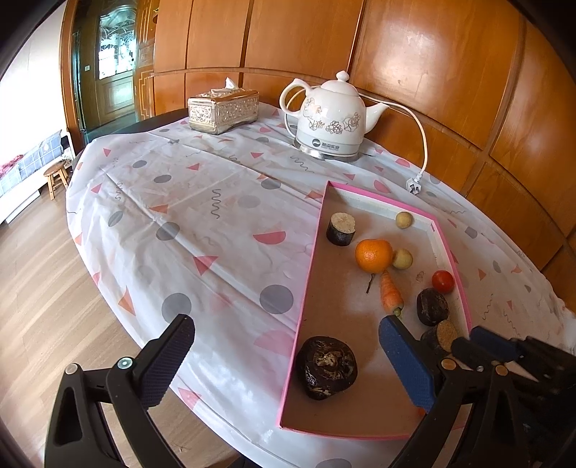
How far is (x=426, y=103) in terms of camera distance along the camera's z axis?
0.348 metres

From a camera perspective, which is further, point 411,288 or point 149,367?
point 411,288

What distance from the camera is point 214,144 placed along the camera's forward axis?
42.4 centimetres

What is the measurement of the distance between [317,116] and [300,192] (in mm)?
189

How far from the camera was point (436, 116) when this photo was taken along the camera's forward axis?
35.0 cm

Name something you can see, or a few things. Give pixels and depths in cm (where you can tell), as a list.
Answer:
- silver tissue box (223, 109): 43.9 cm
- pink-rimmed tray (312, 252)
- tomato (442, 281): 21.4 cm
- carrot (391, 295): 19.1 cm
- white electric kettle (329, 119): 36.8 cm

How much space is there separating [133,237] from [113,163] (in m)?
0.282

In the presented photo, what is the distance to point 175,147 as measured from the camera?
406mm

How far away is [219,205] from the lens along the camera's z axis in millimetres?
282

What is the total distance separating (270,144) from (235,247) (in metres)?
0.311

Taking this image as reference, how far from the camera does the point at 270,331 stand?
17.7cm

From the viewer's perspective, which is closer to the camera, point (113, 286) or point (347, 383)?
point (347, 383)

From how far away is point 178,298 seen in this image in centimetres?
18.4

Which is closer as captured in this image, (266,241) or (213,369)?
(213,369)

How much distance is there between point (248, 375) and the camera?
15.2cm

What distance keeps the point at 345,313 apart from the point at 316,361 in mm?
69

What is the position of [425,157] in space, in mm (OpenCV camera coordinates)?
(275, -185, 343)

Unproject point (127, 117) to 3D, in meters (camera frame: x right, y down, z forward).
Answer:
(-2.736, -2.297, 2.550)
